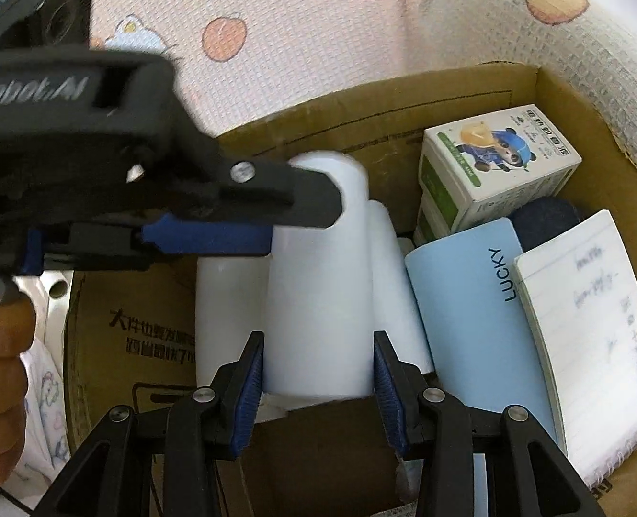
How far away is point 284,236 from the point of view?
0.384 feet

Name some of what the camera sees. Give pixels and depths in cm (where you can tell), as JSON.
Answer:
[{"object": "cartoon bear", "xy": [501, 154]}, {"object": "open cardboard box", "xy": [568, 97]}, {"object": "top white roll", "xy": [319, 293], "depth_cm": 10.4}, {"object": "light blue notebook", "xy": [472, 317]}, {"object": "patterned cloth", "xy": [295, 39]}, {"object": "lined spiral notepad", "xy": [597, 331]}]

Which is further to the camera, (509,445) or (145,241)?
(145,241)

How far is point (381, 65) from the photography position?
0.266 meters

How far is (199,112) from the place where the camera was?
35.9cm

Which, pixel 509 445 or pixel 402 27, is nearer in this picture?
pixel 509 445

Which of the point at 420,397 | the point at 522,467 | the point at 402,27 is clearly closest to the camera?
the point at 522,467

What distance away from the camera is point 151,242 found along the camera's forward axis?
10.6 cm

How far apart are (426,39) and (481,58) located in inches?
2.41

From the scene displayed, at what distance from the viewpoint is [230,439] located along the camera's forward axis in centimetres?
6.2

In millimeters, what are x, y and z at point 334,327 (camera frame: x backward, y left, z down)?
(-100, -6, 24)

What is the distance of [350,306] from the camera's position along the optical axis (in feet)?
0.345

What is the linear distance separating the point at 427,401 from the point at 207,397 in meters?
0.062

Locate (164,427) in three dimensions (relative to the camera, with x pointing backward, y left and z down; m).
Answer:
(-0.062, 0.042, 0.046)

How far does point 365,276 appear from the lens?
0.115 m

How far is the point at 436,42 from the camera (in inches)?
8.86

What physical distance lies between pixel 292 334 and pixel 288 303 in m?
0.011
